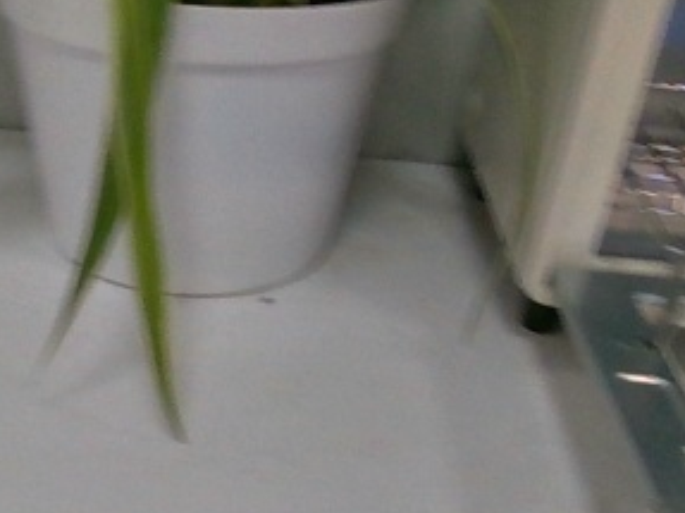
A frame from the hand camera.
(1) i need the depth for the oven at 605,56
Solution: about 35.5 centimeters
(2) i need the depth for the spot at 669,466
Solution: about 29.0 centimeters
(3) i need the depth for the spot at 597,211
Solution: about 38.2 centimeters
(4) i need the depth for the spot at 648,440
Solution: about 30.1 centimeters
